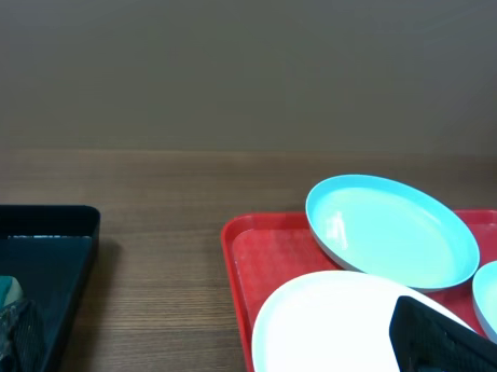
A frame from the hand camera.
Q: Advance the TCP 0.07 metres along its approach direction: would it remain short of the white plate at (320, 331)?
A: yes
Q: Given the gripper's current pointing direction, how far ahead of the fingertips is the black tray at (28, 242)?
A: 0.241 metres
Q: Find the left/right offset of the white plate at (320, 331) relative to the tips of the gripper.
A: 0.088 metres right
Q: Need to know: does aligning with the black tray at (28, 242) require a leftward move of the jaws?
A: yes
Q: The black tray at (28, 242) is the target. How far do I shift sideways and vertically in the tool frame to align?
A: 0.203 metres left and 0.139 metres down
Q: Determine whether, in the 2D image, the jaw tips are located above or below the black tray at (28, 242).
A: below
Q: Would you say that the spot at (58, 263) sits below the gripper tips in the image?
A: no
